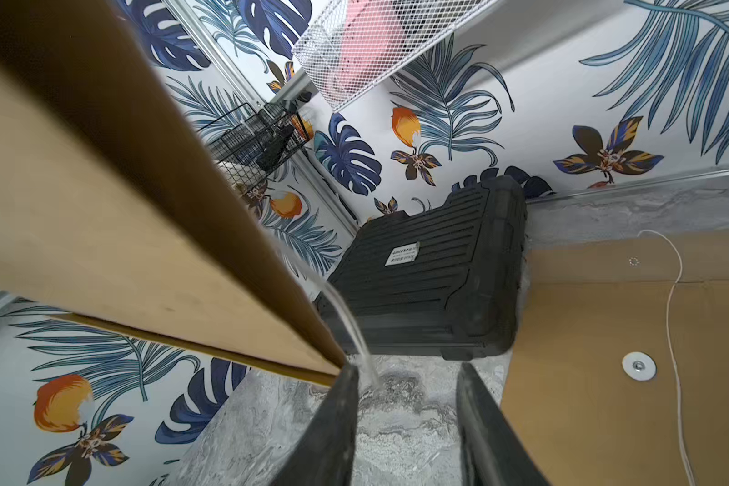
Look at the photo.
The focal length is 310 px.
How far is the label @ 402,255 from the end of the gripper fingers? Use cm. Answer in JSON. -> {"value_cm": 41.3}
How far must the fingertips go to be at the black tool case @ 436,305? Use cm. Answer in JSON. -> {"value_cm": 28.5}
